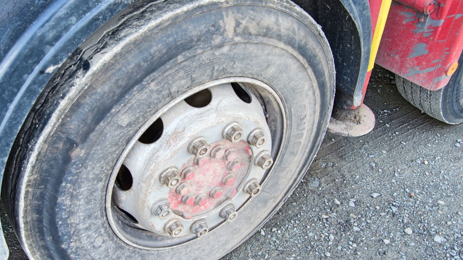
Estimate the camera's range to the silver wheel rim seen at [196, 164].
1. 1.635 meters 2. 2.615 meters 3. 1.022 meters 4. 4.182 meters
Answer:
1
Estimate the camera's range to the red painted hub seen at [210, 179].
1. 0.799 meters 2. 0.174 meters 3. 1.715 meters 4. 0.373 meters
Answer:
3
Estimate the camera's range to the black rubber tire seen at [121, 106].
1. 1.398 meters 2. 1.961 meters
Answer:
1
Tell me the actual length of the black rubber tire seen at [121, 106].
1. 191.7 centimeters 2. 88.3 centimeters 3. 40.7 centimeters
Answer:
2
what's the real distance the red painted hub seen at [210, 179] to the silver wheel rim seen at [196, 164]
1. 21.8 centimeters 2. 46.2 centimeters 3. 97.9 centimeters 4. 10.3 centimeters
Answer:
4
